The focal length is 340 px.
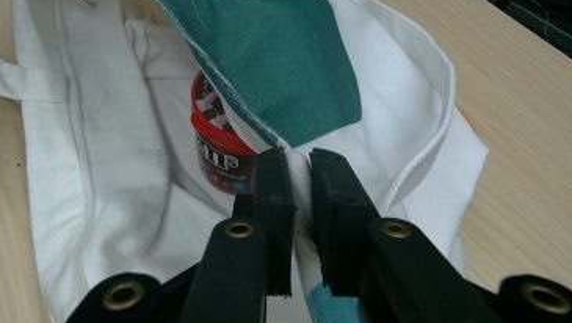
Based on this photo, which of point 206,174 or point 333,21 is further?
point 206,174

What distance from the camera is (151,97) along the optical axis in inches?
10.68

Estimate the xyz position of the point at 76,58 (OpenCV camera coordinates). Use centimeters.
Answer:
(-15.8, -7.7, 24.5)

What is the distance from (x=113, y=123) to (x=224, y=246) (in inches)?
8.01

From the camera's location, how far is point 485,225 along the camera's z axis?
0.863 feet

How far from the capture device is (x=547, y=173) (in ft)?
0.979

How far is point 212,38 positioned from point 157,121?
0.131m

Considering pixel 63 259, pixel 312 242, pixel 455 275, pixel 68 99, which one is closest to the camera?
pixel 455 275

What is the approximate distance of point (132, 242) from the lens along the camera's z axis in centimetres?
18.7

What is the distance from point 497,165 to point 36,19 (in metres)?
0.381

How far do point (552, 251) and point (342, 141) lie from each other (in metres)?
0.214

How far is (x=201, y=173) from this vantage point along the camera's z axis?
0.803 ft

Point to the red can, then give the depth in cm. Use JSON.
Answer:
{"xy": [217, 151], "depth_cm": 19.5}

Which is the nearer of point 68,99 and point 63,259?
point 63,259

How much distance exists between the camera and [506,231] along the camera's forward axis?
26.3 centimetres

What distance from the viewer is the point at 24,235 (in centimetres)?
20.7

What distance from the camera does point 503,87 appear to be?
13.68 inches

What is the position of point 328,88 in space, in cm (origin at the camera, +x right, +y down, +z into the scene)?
(2.0, -3.6, 16.7)
